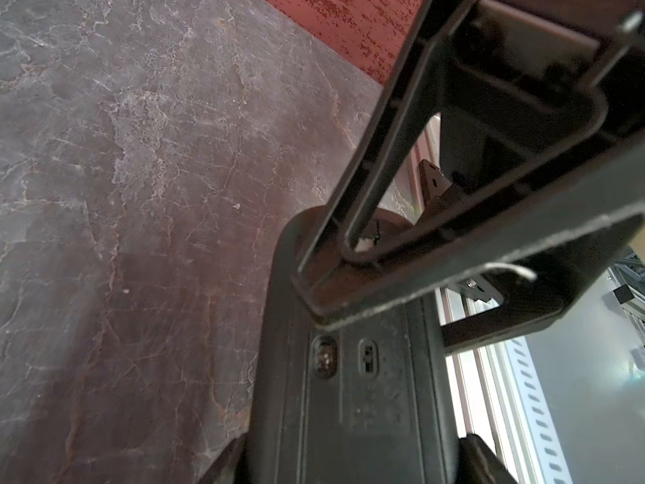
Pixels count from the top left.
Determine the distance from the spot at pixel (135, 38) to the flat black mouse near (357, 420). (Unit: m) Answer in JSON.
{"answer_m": 0.348}
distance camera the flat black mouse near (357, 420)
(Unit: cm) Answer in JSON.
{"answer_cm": 7.8}
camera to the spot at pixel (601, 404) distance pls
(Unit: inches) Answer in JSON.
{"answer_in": 14.0}
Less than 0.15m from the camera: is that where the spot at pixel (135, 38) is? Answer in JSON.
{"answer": false}
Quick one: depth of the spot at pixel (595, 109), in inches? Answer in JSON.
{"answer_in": 2.3}
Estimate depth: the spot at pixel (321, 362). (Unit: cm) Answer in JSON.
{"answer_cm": 8.6}
